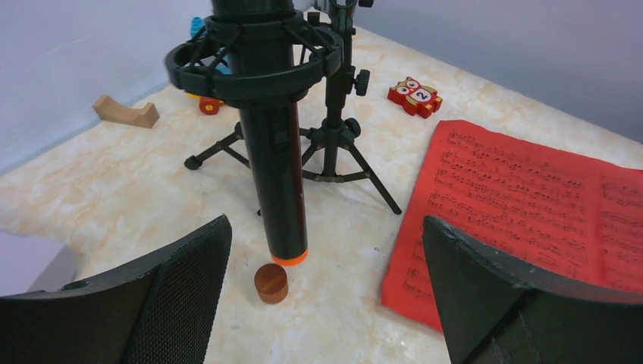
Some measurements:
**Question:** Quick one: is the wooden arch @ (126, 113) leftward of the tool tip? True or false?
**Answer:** true

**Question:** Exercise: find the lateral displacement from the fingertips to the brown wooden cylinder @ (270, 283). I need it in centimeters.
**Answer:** left: 5.0 cm

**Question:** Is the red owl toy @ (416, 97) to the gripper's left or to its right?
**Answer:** right

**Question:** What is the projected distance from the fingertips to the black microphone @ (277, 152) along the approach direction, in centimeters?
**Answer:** 6.3 cm

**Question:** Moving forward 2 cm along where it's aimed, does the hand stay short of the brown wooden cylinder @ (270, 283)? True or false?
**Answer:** true

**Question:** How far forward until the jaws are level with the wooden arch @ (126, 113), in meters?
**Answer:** 0.278 m

